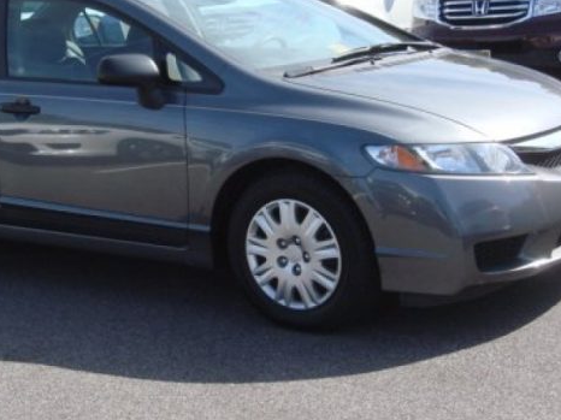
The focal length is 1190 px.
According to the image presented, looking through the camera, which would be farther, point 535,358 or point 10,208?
point 10,208

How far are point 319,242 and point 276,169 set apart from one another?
0.39 m

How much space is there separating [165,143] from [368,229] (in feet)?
3.61

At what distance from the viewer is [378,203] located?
4926mm

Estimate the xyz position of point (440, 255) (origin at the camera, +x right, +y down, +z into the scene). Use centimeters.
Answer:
(64, 18, 486)

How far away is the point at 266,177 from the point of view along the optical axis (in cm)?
525

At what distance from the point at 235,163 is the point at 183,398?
3.76 ft

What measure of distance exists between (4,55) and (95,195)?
1021 mm

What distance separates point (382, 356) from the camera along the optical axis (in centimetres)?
495

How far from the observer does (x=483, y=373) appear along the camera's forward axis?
4690 millimetres

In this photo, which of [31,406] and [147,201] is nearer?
[31,406]

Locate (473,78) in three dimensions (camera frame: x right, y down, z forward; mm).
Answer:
(898, -612, 5595)

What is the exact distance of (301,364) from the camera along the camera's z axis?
492 cm

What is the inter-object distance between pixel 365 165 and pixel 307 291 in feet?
2.08

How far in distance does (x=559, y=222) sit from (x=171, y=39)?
6.42ft

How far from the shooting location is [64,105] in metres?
5.87

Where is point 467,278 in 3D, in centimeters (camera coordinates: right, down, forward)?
(76, 28, 489)

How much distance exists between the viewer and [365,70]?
564cm

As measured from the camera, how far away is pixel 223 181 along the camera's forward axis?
5337 millimetres

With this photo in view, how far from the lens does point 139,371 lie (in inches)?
197
